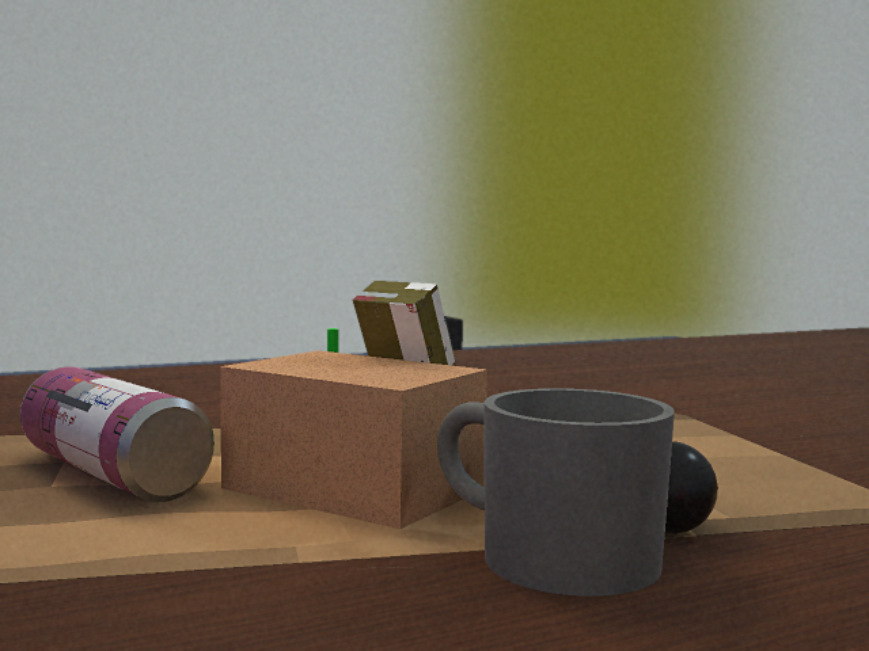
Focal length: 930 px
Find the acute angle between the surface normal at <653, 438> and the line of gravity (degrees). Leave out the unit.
89

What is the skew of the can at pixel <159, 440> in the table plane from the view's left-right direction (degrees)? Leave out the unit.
46

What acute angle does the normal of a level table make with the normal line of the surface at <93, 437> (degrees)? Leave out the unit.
79

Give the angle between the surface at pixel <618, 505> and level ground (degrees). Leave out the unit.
88

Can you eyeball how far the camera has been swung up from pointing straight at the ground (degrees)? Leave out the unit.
84

